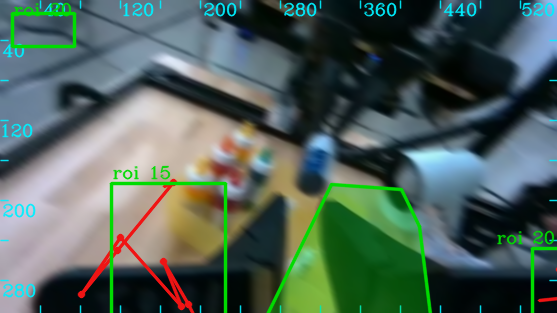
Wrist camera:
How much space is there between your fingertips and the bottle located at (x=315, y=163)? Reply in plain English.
Distance from the claw tips to the bottle located at (x=315, y=163) is estimated at 5.1 cm.
